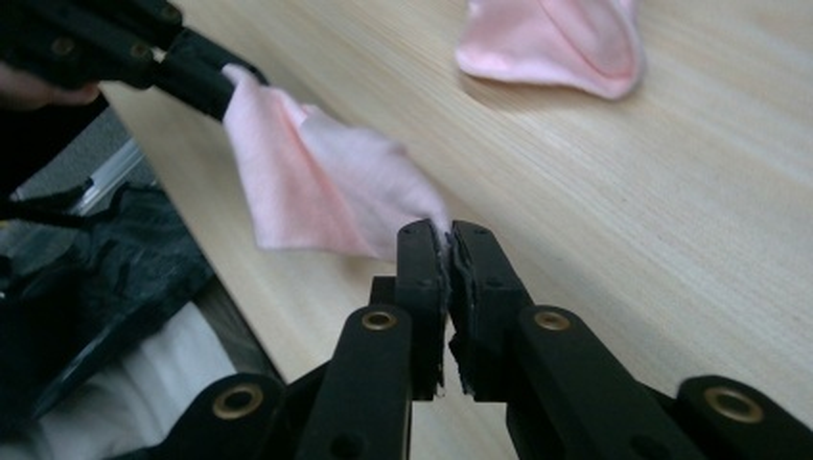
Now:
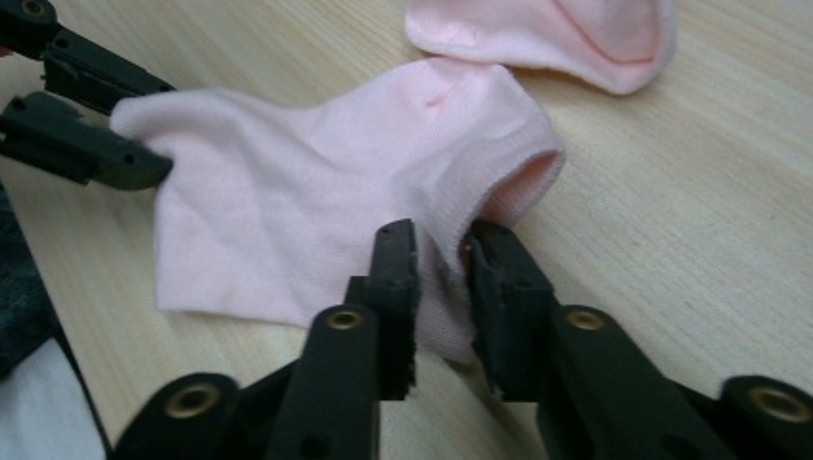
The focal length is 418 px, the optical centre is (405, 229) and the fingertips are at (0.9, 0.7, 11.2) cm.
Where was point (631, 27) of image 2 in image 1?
[615, 53]
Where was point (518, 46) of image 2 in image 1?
[538, 70]
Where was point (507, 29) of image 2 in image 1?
[529, 56]
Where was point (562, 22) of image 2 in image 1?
[569, 49]
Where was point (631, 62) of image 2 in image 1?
[617, 76]
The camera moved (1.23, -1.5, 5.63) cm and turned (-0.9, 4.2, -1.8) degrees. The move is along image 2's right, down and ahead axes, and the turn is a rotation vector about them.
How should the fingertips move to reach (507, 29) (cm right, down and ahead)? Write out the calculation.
In image 1: (529, 56)
Lens distortion: small
Corrected for the turn = (529, 56) rotated by (0.9, -4.2, 1.8) degrees = (502, 55)
Parallax in y = 55 - 29 = 26 px
Pixels from centre = 55 - 229 = -174 px
Depth = (focal length * move down - pixels from centre * move ahead) / parallax = (418 * (-1.5) - (-174) * 5.63) / 26 = (-627 - (-979.62)) / 26 = 352.62 / 26 = 13.6 cm
Right of the camera = (x - centre x) * depth / focal length = (507 - 405) * 13.6 / 418 = 3.3 cm
Down from the camera = (y - centre y) * depth / focal length = (29 - 229) * 13.6 / 418 = -6.5 cm
From the fingertips = (right, down, depth) - fingertips = (3.3, -6.5, 13.6) - (0.9, 0.7, 11.2) = (2.4, -7.2, 2.4) cm
Is that point where the fingertips would close? no
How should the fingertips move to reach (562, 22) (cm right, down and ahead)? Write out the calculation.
In image 1: (569, 49)
Lens distortion: small
Corrected for the turn = (569, 49) rotated by (0.9, -4.2, 1.8) degrees = (541, 51)
Parallax in y = 51 - 22 = 29 px
Pixels from centre = 51 - 229 = -178 px
Depth = (focal length * move down - pixels from centre * move ahead) / parallax = (418 * (-1.5) - (-178) * 5.63) / 29 = (-627 - (-1002.14)) / 29 = 375.14 / 29 = 12.9 cm
Right of the camera = (x - centre x) * depth / focal length = (562 - 405) * 12.9 / 418 = 4.8 cm
Down from the camera = (y - centre y) * depth / focal length = (22 - 229) * 12.9 / 418 = -6.4 cm
From the fingertips = (right, down, depth) - fingertips = (4.8, -6.4, 12.9) - (0.9, 0.7, 11.2) = (3.9, -7.1, 1.7) cm
Is that point where the fingertips would close? no
